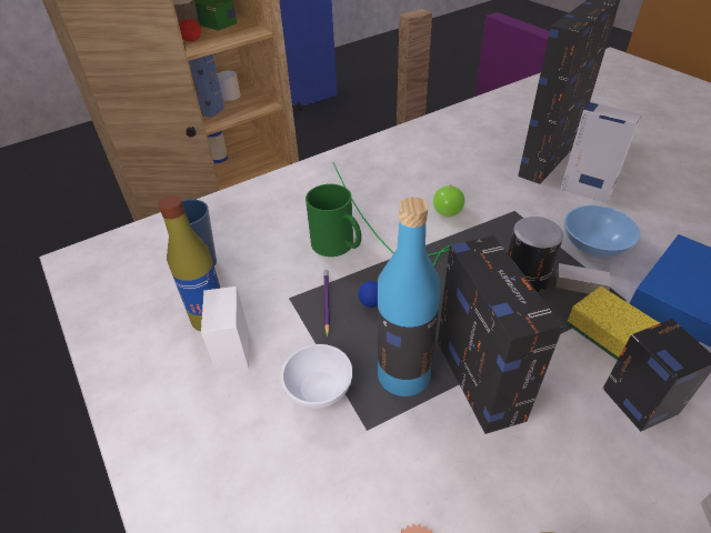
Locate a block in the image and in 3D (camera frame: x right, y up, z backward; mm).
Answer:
[581,279], at (365, -21, -837)

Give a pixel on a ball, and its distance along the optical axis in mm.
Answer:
(369, 293), 812 mm

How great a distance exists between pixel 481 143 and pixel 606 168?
0.987ft

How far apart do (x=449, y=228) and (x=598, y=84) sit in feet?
2.483

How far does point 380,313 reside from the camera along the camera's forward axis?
2.080ft

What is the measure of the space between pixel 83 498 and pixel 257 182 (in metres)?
0.926

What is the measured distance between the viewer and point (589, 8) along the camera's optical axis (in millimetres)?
940

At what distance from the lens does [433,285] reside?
1.955 ft

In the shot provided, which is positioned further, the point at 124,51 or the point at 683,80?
the point at 683,80

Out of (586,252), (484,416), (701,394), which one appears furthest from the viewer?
(586,252)

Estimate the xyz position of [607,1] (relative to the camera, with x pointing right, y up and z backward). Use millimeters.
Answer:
(467, 492, -963)

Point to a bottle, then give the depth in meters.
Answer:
(188, 259), 0.717 meters

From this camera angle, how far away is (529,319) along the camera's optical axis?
55.8 centimetres

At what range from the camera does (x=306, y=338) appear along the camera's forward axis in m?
0.801

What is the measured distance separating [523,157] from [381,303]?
0.606 meters

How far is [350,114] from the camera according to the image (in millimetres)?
2740

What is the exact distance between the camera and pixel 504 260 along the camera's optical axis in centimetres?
62.6

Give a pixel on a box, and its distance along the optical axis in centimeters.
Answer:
(494, 333), 57.6 centimeters

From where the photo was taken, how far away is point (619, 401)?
2.275ft

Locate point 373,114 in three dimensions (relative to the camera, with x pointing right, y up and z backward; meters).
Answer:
(0.097, 0.799, -2.731)

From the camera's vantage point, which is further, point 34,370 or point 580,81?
point 34,370
